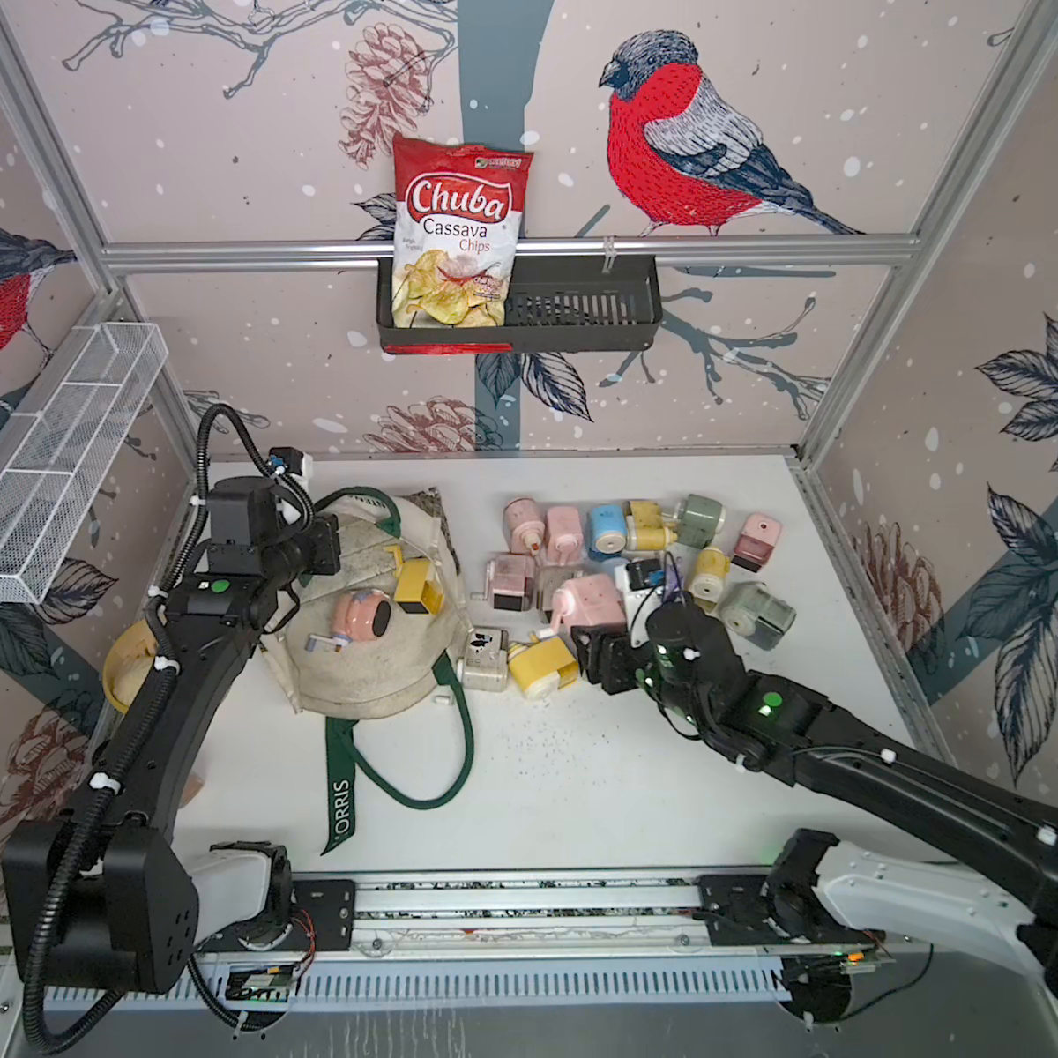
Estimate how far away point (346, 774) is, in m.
0.852
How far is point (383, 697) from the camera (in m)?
0.922
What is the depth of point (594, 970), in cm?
71.6
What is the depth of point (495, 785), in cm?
84.6
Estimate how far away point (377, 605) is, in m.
0.950
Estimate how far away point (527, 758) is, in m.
0.868
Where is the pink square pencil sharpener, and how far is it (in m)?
(757, 538), 1.024 m
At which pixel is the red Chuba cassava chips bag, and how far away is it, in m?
(453, 268), 0.878 m
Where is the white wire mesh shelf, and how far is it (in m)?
(75, 428), 0.841 m
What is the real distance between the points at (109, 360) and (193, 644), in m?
0.606
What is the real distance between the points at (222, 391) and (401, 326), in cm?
44.0
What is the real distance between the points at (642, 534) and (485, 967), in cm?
64.2
